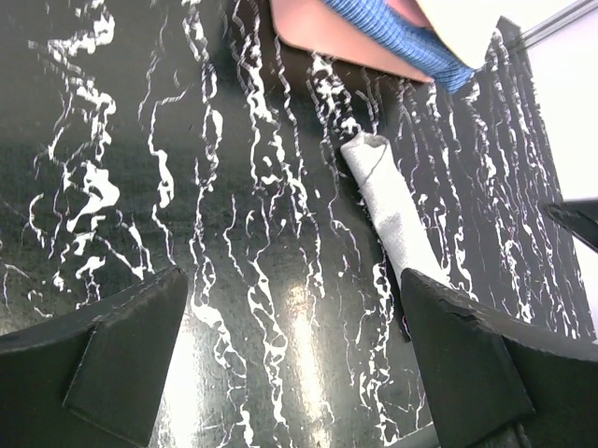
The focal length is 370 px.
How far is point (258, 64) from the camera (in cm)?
41.1
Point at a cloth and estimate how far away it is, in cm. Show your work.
Location: (414, 44)
Opposite edges: (389, 49), (407, 23)
Apparent size = sqrt((407 - 389)^2 + (49 - 23)^2) = 32 px
True size: about 3.3 cm
Depth = focal length * true size / apparent size = 370 * 3.3 / 32 = 38.2 cm
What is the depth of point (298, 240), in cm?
39.3
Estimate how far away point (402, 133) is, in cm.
52.3
